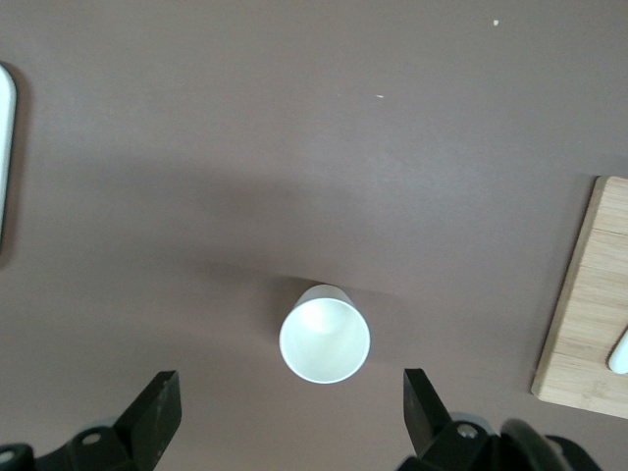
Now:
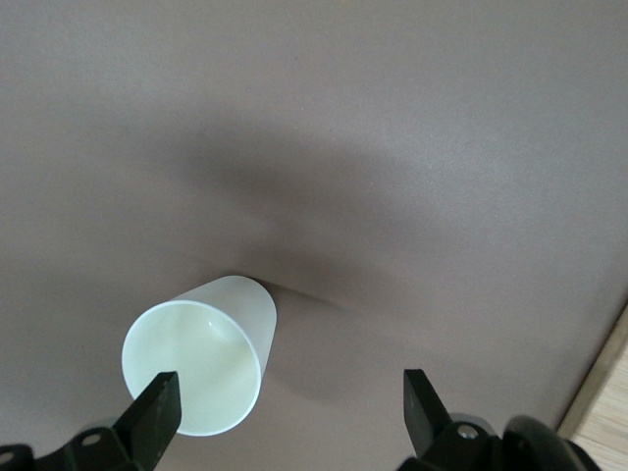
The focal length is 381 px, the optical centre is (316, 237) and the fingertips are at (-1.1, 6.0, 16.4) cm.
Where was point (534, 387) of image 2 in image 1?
[522, 327]
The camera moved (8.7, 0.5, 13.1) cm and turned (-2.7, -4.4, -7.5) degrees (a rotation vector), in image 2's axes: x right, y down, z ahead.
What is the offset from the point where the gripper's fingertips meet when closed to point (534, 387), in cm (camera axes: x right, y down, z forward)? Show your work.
In image 1: (522, 327)
Lens distortion: small
With the camera's turn undone = (522, 327) rotated by (2.7, 4.4, 7.5) degrees = (546, 341)
Parallax in y = 341 − 387 = -46 px
Pixels from centre = 341 − 237 = 104 px
Depth = (focal length × move down − pixels from centre × move ahead) / parallax = (381 × 0.5 − 104 × 13.1) / (-46) = (190.5 − 1362.4) / (-46) = -1171.9 / (-46) = 25.5 cm
Right of the camera ≈ 14.8 cm
Down from the camera ≈ 10.1 cm
From the fingertips = (right, down, depth) − fingertips = (14.8, 10.1, 25.5) − (-1.1, 6.0, 16.4) = (15.9, 4.1, 9.1) cm
Would closing now pinch that exact spot? no
